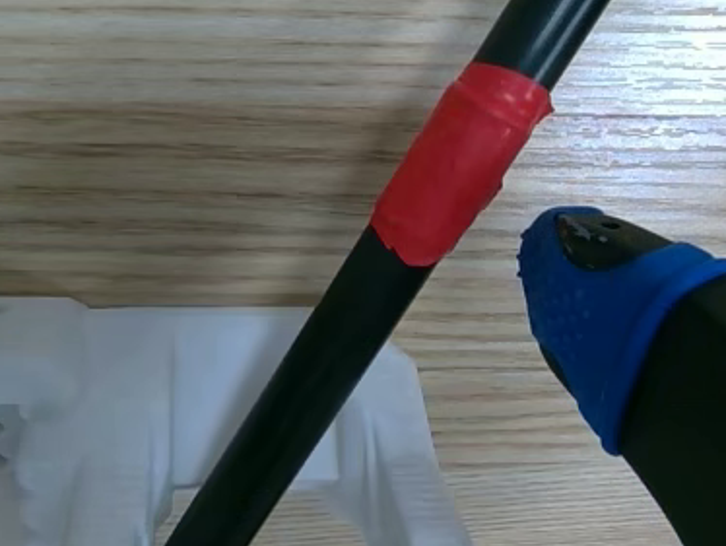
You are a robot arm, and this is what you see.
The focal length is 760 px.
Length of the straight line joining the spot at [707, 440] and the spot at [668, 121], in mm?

79 mm

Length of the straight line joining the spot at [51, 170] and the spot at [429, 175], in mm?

68 mm

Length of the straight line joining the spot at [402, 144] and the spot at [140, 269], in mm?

54 mm

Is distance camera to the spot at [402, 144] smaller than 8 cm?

no

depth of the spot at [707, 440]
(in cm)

8.9 cm

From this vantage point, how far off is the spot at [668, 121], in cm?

14.8 cm

